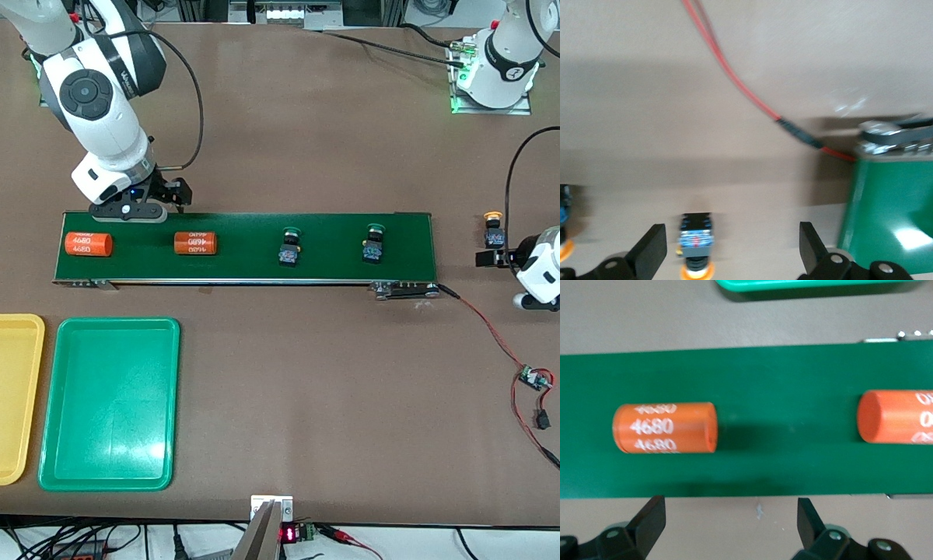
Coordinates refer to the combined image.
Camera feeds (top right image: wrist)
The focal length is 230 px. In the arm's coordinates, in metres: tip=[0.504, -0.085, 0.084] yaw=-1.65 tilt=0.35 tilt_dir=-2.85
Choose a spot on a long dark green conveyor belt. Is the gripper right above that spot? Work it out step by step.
Long dark green conveyor belt: pixel (892, 222)
Going straight down, the gripper lands at: (727, 165)
Error right in the picture ≈ 0.158 m
Error up in the picture ≈ -0.044 m
Picture right, in the arm's axes = (cos(yaw), sin(yaw)) = (cos(-1.65), sin(-1.65)) = (-0.079, -0.997)
Picture up, in the arm's axes = (-sin(yaw), cos(yaw)) = (0.997, -0.079)
Move = error right × picture right + error up × picture up = 0.158 × (-0.079, -0.997) + (-0.044) × (0.997, -0.079) = (-0.056, -0.154) m
Goal = tip + move = (0.504, -0.085) + (-0.056, -0.154) = (0.448, -0.239) m
Length of the move = √((-0.056)² + (-0.154)²) = 0.164 m
Lined up (within 0.02 m)? 0.164 ≥ 0.02, so no
